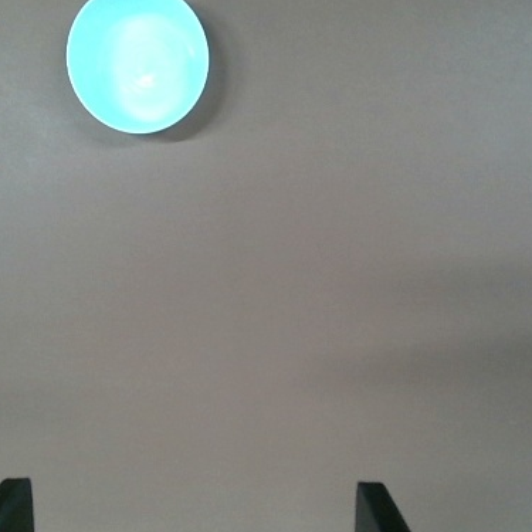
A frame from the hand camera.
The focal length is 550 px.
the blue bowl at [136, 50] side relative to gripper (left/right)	Left
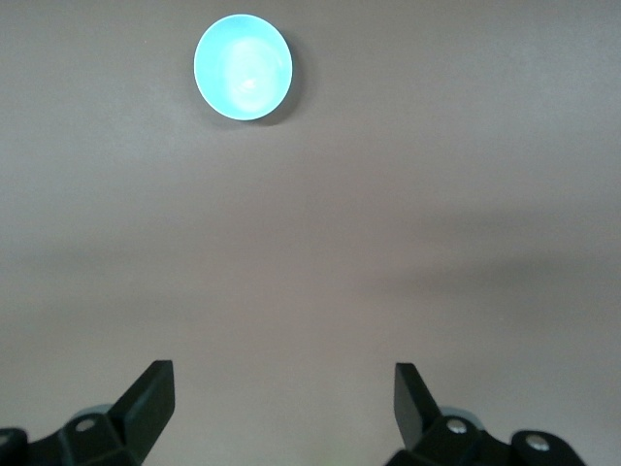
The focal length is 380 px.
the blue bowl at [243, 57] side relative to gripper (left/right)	Left
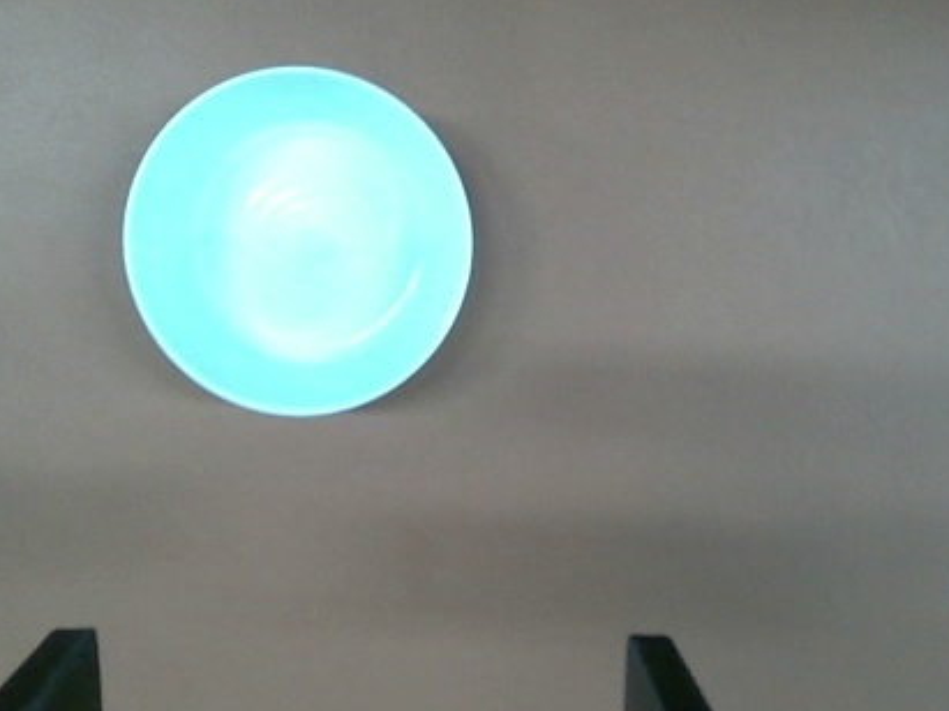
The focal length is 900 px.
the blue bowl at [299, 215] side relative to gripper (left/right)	Left
